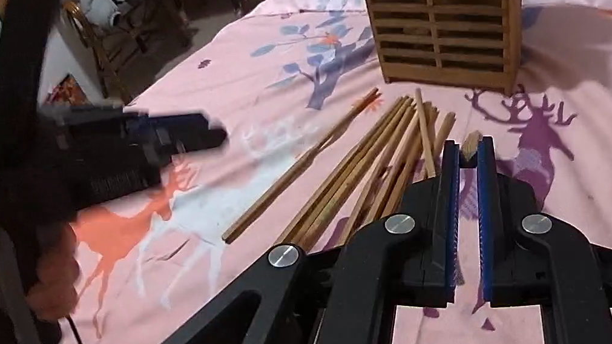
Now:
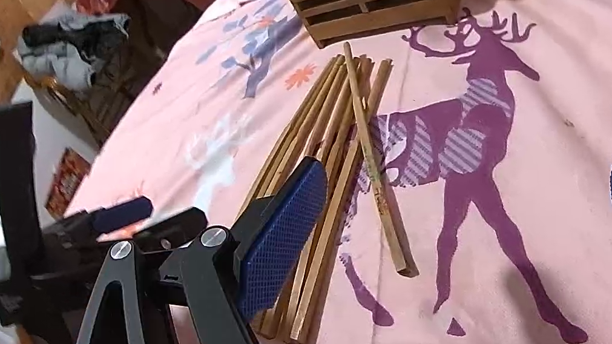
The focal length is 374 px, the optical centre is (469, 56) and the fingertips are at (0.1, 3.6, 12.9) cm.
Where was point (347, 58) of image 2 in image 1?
[416, 101]
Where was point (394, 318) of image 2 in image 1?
[439, 313]
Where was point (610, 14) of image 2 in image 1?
out of view
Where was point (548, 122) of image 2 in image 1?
[575, 192]
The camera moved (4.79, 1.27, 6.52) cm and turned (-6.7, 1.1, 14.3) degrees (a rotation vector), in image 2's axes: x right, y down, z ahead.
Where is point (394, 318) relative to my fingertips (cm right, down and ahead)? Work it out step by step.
In image 1: (439, 313)
Lens distortion: too large to triangulate
Depth ≈ 13.4 cm
Right of the camera ≈ -3.4 cm
Down from the camera ≈ 11.7 cm
Offset = (right, down, depth) - fingertips = (-3.4, 11.7, 13.4) - (0.1, 3.6, 12.9) = (-3.5, 8.1, 0.5) cm
Between the fingers? no
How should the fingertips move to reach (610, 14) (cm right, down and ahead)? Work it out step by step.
In image 1: out of view, so can't triangulate
Depth ≈ 22.9 cm
Right of the camera ≈ 9.1 cm
Down from the camera ≈ -2.7 cm
Offset = (right, down, depth) - fingertips = (9.1, -2.7, 22.9) - (0.1, 3.6, 12.9) = (9.0, -6.3, 10.0) cm
Between the fingers? no
